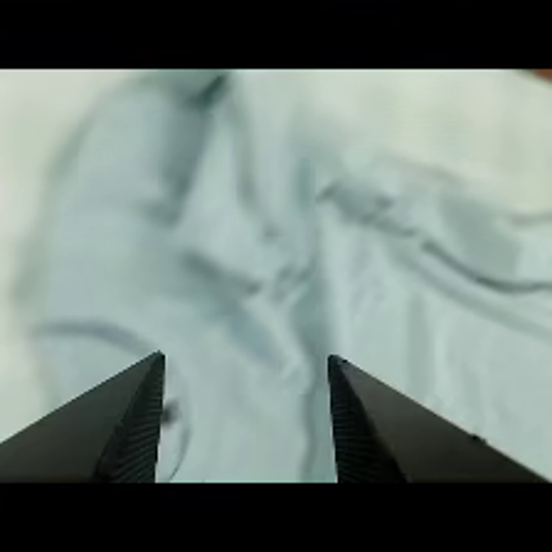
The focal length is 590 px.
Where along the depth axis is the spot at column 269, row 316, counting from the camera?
41.2 cm
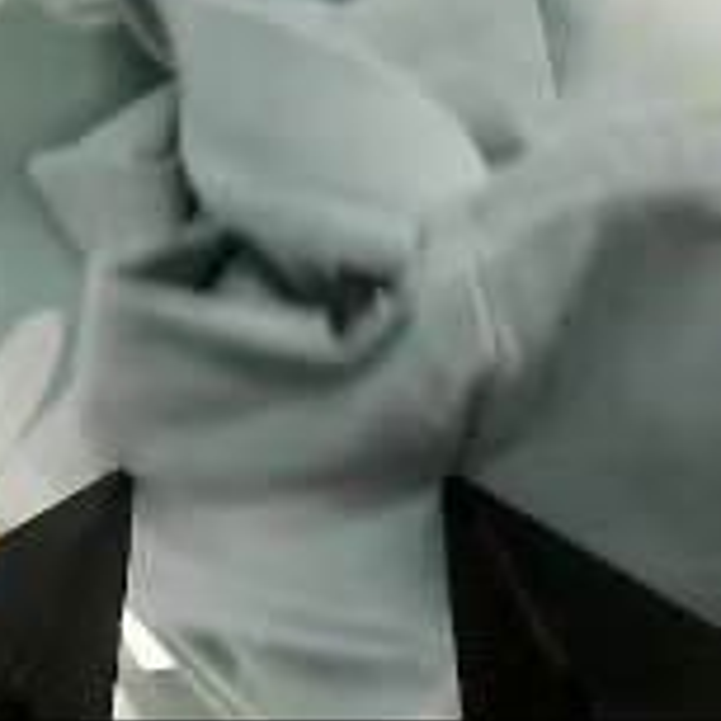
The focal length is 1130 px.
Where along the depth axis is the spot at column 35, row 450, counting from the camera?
22.7 cm
